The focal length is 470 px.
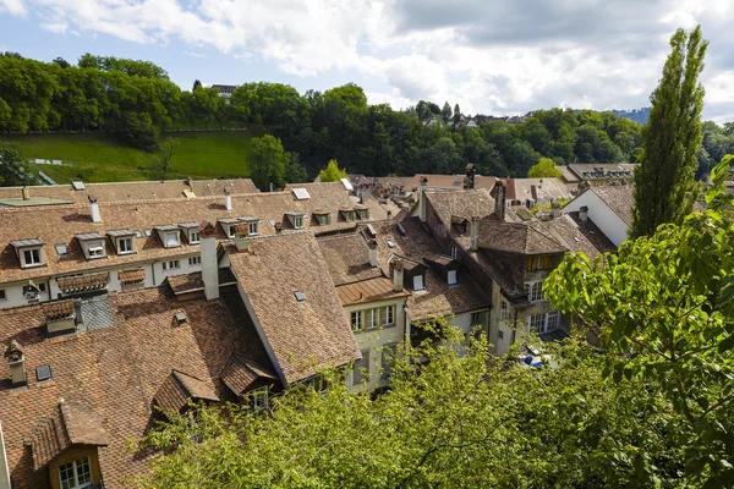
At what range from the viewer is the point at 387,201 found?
231 ft

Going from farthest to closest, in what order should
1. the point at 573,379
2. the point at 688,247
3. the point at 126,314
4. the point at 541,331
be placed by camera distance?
the point at 541,331, the point at 126,314, the point at 573,379, the point at 688,247

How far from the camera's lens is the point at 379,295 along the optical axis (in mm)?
25922

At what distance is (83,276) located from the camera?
68.7 ft

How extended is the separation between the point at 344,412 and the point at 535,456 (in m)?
4.44

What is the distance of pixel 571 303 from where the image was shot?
23.1ft

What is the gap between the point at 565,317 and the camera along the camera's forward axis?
31344mm

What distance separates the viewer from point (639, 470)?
5137 millimetres

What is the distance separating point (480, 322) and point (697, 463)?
26.3 m

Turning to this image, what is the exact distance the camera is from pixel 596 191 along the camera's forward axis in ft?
134

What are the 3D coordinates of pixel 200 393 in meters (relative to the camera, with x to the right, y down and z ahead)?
(-6.15, 5.47, 17.17)

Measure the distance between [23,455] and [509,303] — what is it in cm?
2440

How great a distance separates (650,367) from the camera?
19.0 feet

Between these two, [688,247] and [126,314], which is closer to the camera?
[688,247]

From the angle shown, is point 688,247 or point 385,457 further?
point 385,457

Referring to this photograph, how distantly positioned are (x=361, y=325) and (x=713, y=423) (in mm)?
21696

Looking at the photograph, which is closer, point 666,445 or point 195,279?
point 666,445

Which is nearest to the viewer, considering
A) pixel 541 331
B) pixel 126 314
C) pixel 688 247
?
pixel 688 247

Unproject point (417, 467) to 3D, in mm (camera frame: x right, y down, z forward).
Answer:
(952, 4188, 8750)

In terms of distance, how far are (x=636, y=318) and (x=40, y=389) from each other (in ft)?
57.9

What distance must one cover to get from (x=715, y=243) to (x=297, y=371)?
16641 mm

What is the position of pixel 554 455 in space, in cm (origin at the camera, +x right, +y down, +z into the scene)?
(333, 374, 827)

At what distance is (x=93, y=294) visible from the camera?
63.7ft
